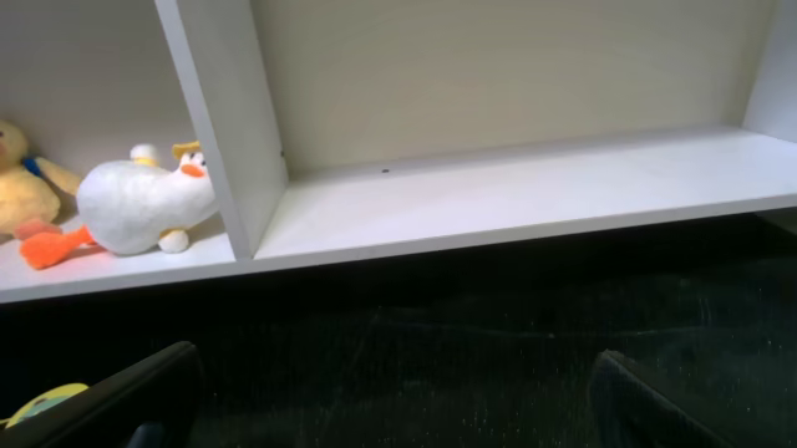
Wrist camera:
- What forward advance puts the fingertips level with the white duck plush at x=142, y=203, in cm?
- About 21.0 cm, forward only.
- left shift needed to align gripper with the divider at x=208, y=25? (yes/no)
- yes
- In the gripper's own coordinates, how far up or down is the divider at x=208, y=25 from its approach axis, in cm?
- For the arm to point straight at the divider at x=208, y=25, its up/down shift in the tool frame is 6.4 cm up.
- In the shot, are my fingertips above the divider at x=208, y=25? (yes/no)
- No.
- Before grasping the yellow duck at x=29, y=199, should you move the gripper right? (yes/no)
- no
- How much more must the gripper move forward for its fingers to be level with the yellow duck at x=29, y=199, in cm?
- I'd say 26.7 cm.
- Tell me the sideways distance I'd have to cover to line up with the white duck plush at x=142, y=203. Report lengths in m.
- Just about 0.201 m left.
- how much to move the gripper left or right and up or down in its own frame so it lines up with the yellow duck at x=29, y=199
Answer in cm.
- It's 35.0 cm left and 8.3 cm down in the gripper's frame.
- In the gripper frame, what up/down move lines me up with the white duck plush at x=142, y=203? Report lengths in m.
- You'd move 0.059 m down.
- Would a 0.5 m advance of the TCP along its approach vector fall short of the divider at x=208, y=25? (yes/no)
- no
